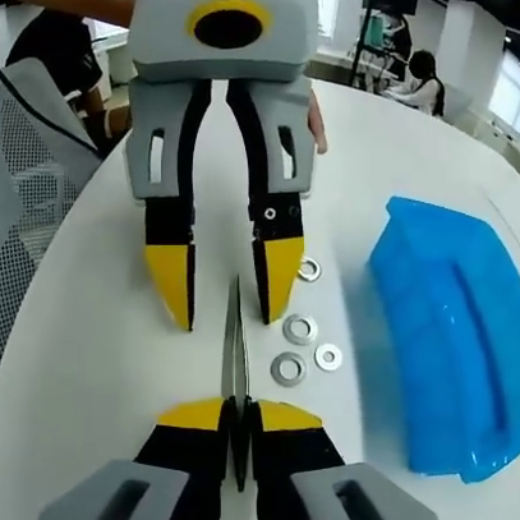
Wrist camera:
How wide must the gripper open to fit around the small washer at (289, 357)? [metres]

0.019

